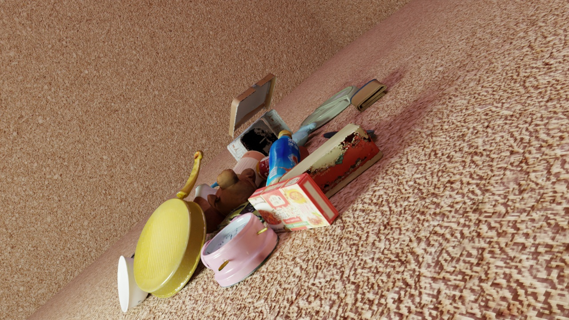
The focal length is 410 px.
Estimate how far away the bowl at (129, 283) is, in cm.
89.1
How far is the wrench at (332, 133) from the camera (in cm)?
84.1
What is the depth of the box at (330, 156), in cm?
66.6
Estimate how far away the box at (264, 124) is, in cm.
116.0
